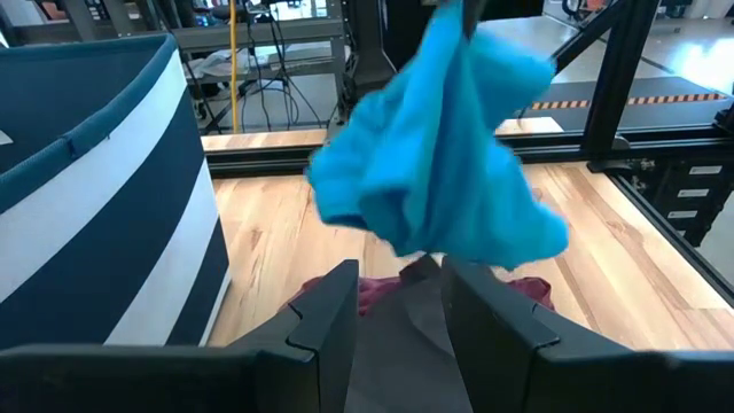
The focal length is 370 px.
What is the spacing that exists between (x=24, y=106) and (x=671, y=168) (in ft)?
2.796

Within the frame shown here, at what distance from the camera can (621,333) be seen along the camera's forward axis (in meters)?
0.348

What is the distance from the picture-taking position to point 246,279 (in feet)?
1.453

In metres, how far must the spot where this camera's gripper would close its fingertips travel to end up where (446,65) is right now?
0.140

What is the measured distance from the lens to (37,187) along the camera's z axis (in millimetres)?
143

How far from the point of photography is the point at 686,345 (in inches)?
13.09

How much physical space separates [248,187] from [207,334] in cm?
30.0

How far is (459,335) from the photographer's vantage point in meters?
0.090

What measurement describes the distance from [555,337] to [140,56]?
355 mm

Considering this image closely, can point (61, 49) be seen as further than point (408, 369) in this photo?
Yes

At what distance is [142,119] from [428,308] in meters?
0.232

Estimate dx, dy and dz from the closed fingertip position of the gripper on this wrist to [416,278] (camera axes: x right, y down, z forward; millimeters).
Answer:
(28, 37, 194)

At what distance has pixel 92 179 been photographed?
17.4 cm

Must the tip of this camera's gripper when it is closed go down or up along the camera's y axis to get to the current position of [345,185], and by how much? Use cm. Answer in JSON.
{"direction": "up", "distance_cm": 3.6}

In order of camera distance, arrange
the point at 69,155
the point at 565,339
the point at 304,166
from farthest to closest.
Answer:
the point at 304,166 > the point at 69,155 > the point at 565,339

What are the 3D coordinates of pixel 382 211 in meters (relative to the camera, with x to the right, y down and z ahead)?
(0.007, 0.001, 0.214)

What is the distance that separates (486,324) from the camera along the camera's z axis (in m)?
0.075

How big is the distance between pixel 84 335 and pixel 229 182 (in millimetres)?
478

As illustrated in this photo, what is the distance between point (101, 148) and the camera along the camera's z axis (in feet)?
0.588

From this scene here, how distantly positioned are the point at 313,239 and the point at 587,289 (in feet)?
1.076

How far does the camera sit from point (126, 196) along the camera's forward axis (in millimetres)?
207

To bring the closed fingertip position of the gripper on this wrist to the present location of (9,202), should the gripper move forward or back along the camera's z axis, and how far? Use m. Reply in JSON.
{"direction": "forward", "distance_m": 0.023}

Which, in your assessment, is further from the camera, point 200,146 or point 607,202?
point 607,202

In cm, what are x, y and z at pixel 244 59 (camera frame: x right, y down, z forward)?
(-75.4, -90.8, 222.8)

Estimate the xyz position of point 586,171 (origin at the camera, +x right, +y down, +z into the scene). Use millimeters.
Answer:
(340, -60, 580)

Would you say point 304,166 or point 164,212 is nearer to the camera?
point 164,212

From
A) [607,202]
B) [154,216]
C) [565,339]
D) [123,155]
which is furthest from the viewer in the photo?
[607,202]
